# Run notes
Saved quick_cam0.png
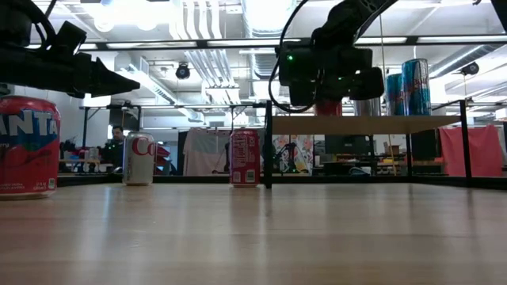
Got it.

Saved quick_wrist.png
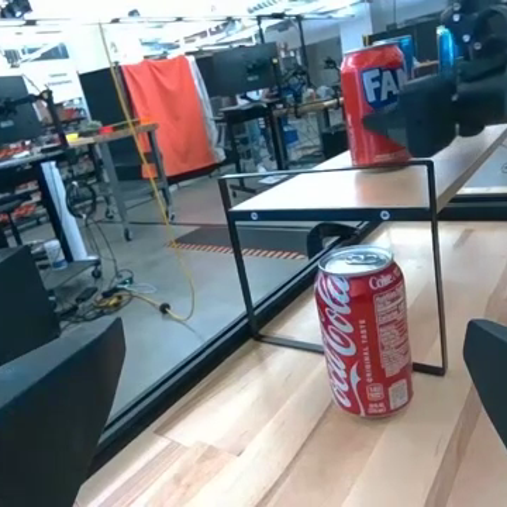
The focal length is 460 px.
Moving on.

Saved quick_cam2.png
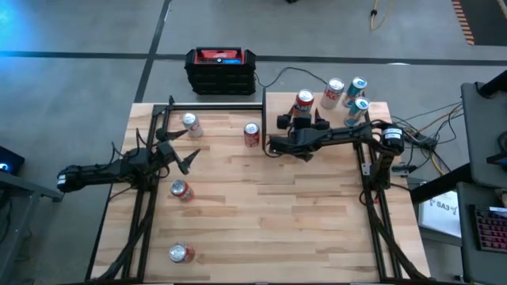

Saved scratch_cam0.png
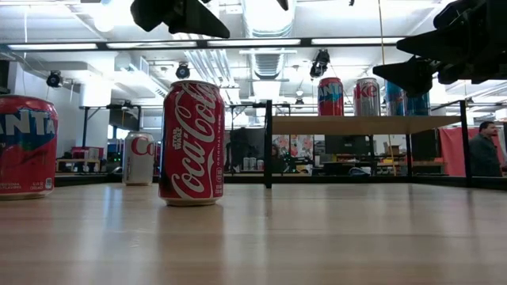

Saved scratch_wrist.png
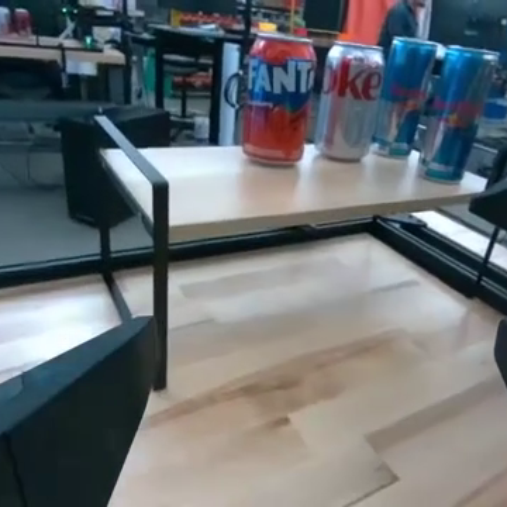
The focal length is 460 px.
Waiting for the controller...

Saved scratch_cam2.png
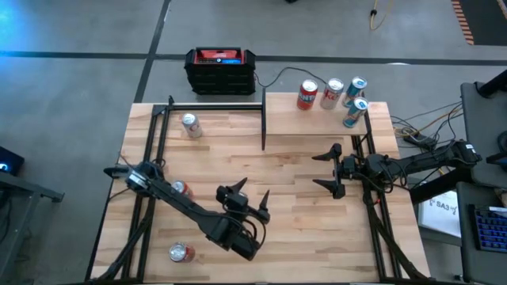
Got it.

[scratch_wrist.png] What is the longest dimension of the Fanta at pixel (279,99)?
Approx. 12.4 centimetres.
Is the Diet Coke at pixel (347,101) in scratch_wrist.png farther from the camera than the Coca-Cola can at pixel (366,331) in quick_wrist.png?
Yes.
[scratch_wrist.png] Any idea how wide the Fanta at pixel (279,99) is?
Approx. 6.1 centimetres.
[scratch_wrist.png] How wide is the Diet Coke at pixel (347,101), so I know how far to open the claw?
Approx. 6.3 centimetres.
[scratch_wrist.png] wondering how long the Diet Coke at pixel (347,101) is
Approx. 12.7 centimetres.
